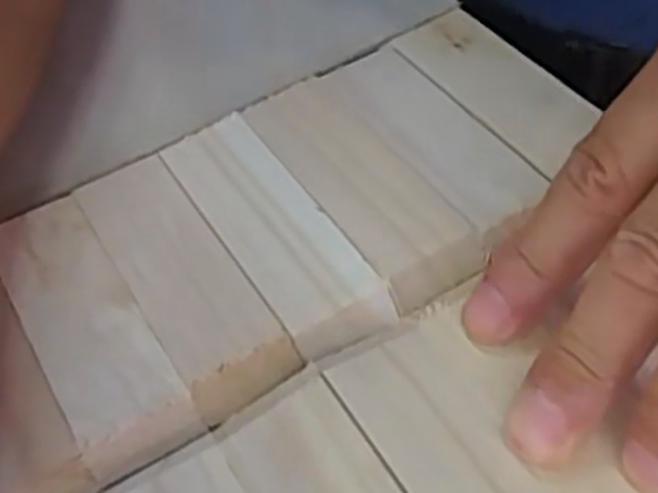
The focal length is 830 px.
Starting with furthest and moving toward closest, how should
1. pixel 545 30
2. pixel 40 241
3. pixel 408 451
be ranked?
pixel 545 30, pixel 40 241, pixel 408 451

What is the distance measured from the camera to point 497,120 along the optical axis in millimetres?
262

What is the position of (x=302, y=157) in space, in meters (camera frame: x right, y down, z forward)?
(-0.008, -0.028, 0.260)

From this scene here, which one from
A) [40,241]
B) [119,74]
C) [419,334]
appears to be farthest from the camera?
[119,74]

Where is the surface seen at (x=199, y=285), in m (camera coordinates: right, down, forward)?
(-0.036, 0.011, 0.232)

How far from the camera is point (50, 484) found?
0.651 feet

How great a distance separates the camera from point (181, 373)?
21.3 cm

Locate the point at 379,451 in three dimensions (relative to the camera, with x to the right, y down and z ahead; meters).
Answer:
(0.012, 0.047, 0.193)

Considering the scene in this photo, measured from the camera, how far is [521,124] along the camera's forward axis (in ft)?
0.85

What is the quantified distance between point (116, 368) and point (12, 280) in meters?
0.04

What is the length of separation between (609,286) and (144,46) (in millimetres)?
203

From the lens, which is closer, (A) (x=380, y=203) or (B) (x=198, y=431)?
(B) (x=198, y=431)

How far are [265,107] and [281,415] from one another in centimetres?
11.5

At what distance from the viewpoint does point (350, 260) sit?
232 millimetres

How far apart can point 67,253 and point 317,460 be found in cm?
9.9

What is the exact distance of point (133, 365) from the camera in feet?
0.71

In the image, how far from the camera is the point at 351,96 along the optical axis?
0.28 meters

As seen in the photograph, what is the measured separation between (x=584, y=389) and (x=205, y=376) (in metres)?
0.09

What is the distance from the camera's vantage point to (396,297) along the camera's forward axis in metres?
0.23

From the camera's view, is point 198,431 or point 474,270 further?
point 474,270

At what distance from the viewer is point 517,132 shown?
0.844ft

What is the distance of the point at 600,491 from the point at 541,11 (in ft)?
0.69

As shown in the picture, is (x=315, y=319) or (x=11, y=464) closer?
(x=11, y=464)
